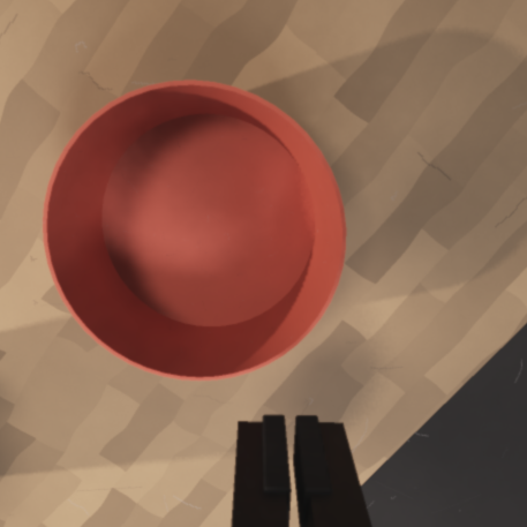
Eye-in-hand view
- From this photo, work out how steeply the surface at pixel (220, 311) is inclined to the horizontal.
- 0°
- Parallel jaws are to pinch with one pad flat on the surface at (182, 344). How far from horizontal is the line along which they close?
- 2°
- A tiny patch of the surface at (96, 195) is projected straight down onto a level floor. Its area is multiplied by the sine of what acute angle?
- 3°
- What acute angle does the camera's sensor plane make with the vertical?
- 77°
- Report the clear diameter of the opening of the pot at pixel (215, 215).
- 10 cm
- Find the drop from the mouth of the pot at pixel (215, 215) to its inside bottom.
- 4 cm
